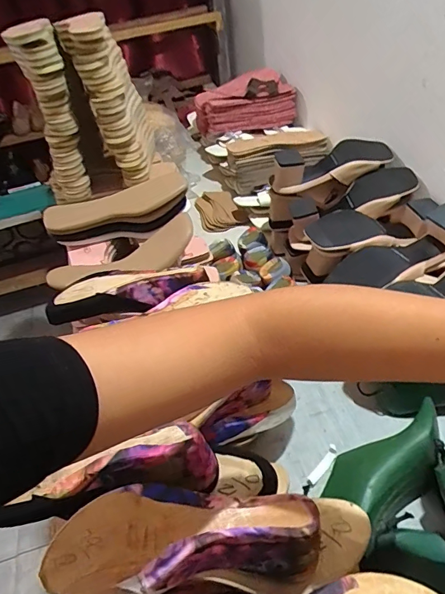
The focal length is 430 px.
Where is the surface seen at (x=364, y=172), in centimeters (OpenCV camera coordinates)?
(26.7, -23.3, 80.1)

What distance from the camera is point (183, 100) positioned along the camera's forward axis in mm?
1673

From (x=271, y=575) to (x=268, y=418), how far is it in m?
0.189

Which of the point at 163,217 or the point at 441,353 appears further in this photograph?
the point at 163,217

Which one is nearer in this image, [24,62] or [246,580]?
[246,580]

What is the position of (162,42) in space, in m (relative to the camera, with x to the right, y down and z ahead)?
(-0.237, -1.004, 1.684)

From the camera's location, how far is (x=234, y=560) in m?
0.362

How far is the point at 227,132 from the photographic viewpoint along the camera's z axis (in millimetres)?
1195

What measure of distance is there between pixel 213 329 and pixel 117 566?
7.98 inches

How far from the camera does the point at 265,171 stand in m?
1.006

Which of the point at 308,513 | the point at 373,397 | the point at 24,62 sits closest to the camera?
the point at 308,513

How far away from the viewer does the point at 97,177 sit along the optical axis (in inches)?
36.46

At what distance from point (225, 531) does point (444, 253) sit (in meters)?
0.546

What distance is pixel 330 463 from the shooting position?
0.598m

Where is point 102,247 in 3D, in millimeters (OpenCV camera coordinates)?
(-204, -84, 728)

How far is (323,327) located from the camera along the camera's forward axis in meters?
0.280

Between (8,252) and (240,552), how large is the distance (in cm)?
229.5

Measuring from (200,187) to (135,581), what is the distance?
3.294 ft

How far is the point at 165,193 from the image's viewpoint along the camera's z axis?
682 millimetres

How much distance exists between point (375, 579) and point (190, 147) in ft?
3.604

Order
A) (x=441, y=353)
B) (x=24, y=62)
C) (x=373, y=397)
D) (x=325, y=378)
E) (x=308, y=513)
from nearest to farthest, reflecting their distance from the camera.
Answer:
(x=441, y=353), (x=325, y=378), (x=308, y=513), (x=373, y=397), (x=24, y=62)

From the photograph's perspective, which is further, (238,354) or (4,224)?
(4,224)

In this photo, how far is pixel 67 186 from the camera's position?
0.835 meters
